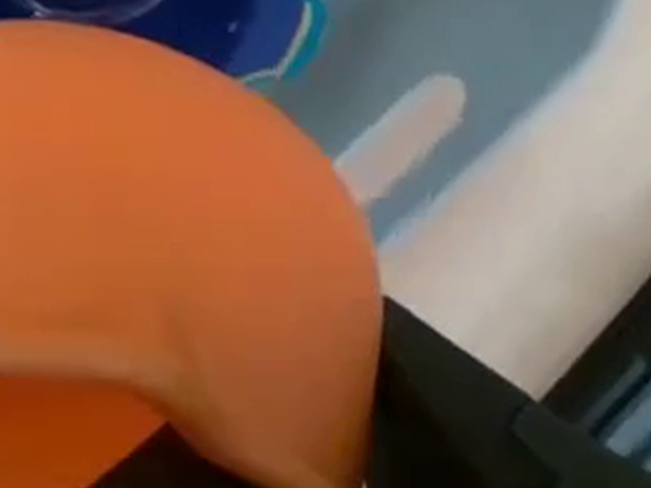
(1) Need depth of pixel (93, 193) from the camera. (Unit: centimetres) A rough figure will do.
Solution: Depth: 7 centimeters.
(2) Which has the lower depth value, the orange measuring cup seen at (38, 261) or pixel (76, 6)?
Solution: Looks like the orange measuring cup seen at (38, 261).
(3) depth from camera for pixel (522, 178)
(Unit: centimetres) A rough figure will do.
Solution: It's about 27 centimeters away.
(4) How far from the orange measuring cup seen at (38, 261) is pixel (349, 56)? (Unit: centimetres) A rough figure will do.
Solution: Around 16 centimeters, point to point.
